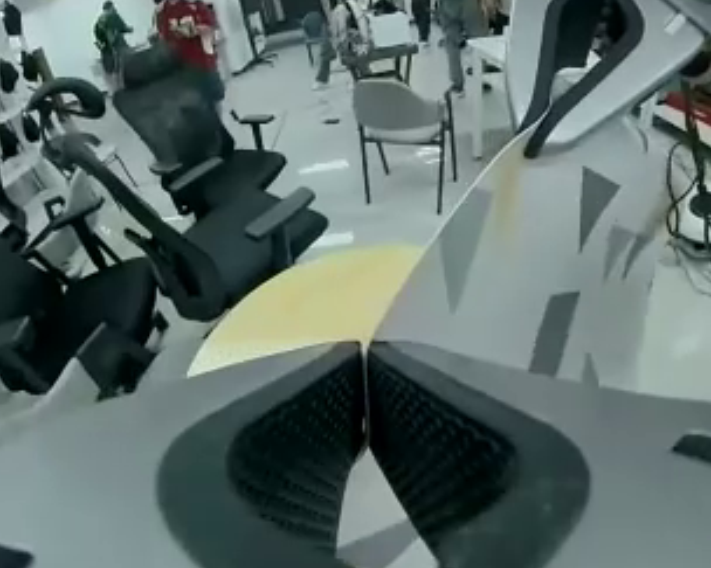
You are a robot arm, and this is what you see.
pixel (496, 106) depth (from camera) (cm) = 263.7
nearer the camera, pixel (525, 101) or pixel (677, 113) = pixel (525, 101)
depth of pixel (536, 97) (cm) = 13.2
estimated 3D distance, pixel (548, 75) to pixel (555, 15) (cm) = 3.3
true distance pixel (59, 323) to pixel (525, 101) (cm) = 155.7
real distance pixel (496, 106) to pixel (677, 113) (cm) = 146.8
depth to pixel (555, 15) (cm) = 11.9
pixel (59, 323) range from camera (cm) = 113.8
